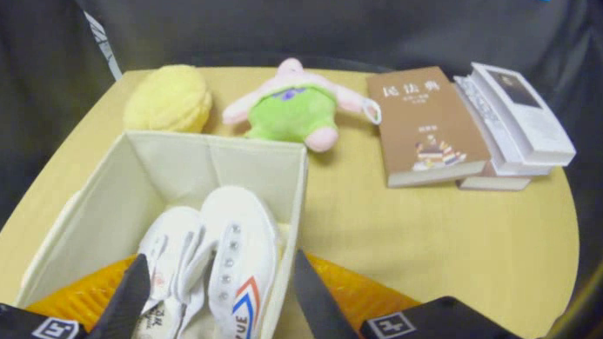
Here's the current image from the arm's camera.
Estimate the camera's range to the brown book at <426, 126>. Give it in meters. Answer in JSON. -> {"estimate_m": 0.438}
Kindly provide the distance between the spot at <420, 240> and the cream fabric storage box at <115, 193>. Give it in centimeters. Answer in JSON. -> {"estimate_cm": 39.5}
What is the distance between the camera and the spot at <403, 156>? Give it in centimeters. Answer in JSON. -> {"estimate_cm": 41.3}
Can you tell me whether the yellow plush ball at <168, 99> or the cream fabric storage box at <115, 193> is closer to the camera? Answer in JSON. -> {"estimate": "cream fabric storage box"}
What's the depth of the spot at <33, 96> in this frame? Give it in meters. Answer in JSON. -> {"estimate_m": 0.477}
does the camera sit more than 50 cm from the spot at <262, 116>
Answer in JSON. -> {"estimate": false}
